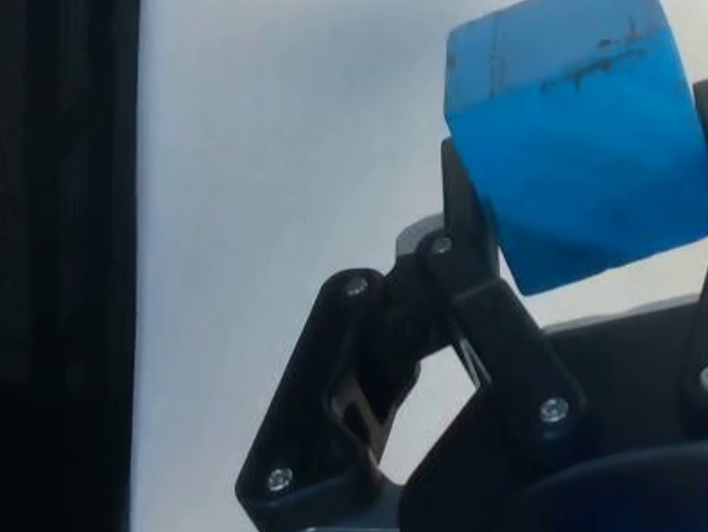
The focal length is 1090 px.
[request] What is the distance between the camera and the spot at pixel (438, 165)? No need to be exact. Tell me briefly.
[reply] About 386mm from the camera.
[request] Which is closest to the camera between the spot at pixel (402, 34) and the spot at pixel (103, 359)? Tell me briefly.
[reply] The spot at pixel (402, 34), I think.
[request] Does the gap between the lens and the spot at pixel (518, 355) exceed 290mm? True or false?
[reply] false
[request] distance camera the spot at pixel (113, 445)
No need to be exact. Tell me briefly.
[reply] Around 1469mm.
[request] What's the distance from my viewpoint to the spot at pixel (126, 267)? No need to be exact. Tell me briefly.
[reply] 1323mm, roughly.
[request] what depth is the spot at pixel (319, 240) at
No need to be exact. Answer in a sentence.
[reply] It's roughly 408mm from the lens.
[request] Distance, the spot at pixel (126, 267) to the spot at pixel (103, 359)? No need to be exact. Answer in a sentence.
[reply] I'd say 144mm.
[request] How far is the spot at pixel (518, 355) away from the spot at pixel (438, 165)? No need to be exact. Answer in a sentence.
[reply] They're about 246mm apart.
